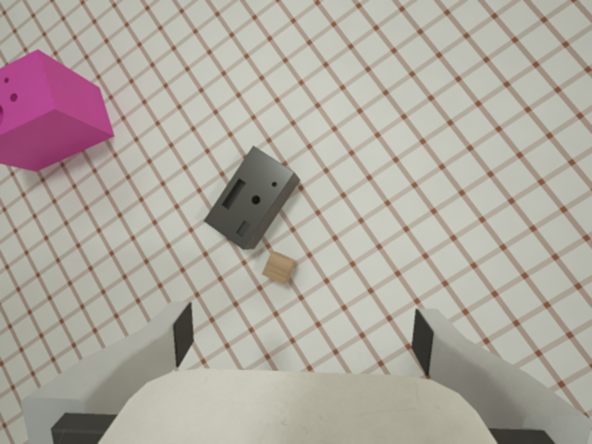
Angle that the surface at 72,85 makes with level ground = 90°
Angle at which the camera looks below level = 80°
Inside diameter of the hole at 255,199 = 0.7 cm
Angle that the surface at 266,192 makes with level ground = 0°
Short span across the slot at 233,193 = 0.7 cm
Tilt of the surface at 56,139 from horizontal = 90°
